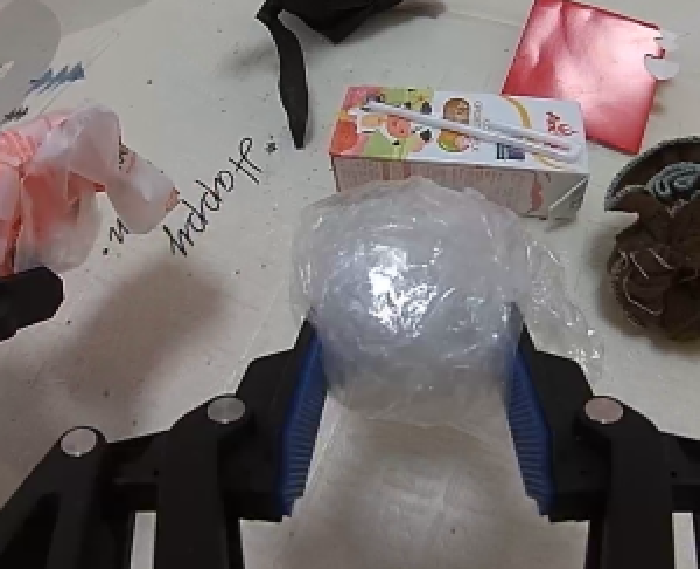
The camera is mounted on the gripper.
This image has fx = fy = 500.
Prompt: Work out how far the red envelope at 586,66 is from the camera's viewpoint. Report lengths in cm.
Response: 24.1 centimeters from the camera.

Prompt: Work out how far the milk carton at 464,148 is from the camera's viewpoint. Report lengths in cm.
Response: 21.1 centimeters.

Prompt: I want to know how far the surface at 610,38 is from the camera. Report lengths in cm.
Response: It's 23.6 centimeters away.

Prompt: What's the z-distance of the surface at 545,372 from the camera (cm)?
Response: Somewhere near 9.2 centimeters.

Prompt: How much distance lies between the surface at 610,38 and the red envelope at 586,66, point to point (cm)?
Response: Close to 2.5 centimeters.

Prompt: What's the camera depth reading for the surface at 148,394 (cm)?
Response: Depth: 21.4 centimeters.

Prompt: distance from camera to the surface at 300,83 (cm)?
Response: 25.8 centimeters from the camera.

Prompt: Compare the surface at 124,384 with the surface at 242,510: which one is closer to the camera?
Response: The surface at 242,510 is nearer the lens.

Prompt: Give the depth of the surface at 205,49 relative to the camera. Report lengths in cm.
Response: Roughly 32.1 centimeters from the viewpoint.

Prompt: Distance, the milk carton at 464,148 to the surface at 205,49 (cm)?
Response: ~21.9 centimeters

